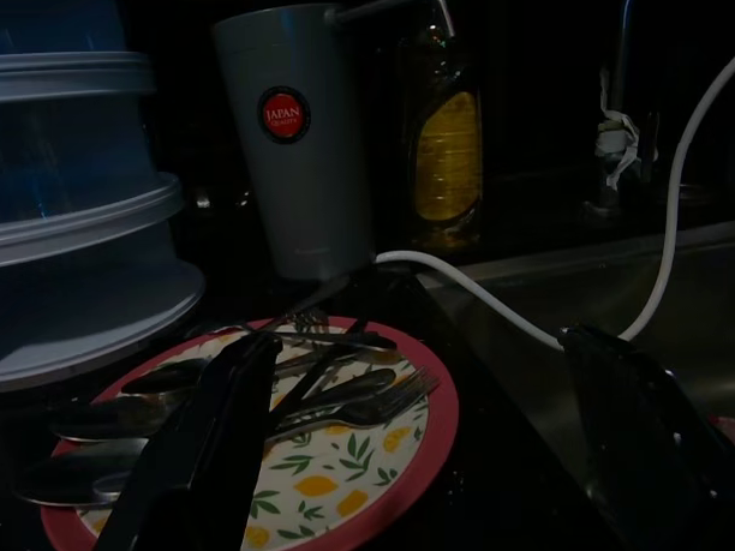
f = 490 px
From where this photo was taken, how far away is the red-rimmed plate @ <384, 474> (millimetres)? 233
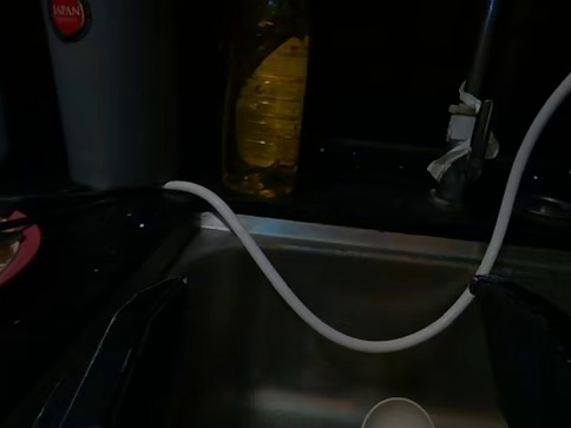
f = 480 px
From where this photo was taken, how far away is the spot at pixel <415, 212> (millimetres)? 505
